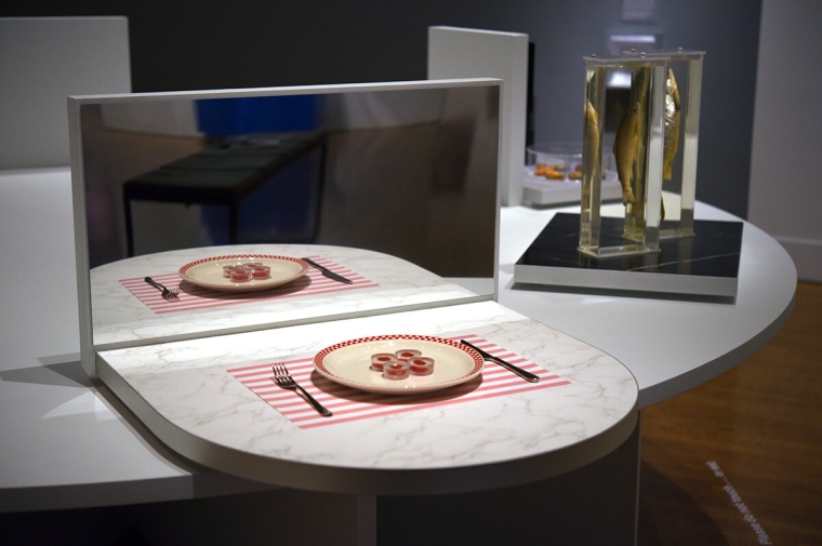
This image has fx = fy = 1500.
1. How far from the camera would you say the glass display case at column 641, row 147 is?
3.026 m.
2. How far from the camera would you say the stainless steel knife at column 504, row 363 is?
2.373 m.
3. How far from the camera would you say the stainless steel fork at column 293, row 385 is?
2.278 m.
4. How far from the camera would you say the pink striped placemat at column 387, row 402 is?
2.214 m.
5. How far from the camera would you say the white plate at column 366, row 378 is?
2.268 m.
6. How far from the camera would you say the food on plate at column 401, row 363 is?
2.274 m.
